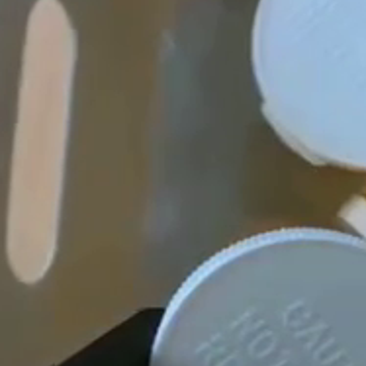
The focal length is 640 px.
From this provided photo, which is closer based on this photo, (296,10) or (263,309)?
(263,309)

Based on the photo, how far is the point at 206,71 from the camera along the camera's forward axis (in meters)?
0.193

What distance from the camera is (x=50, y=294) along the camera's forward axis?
0.147 metres

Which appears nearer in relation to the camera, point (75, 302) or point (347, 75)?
point (347, 75)

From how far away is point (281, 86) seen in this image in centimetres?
11.3

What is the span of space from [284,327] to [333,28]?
0.056 m

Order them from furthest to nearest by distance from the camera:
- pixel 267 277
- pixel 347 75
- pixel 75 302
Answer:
pixel 75 302, pixel 347 75, pixel 267 277

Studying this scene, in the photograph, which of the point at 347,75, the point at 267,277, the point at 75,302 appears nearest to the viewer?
the point at 267,277

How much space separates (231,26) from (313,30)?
0.082 metres

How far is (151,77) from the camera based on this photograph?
19.4cm

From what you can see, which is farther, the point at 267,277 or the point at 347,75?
the point at 347,75

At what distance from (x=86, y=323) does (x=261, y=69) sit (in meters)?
0.084

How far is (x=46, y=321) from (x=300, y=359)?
7.8cm

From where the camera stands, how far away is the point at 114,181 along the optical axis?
17.7 cm

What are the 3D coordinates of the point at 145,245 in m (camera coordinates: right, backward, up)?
(-0.011, -0.194, -0.019)

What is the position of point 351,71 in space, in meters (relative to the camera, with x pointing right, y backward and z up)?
(0.030, -0.110, 0.019)

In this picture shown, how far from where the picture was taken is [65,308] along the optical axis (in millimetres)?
154

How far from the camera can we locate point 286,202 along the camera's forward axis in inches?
7.26

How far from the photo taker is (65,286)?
0.155 metres

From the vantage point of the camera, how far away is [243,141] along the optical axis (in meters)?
0.189

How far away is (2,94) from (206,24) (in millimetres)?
84

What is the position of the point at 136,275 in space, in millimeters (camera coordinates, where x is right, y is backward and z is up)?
(-14, -192, -28)
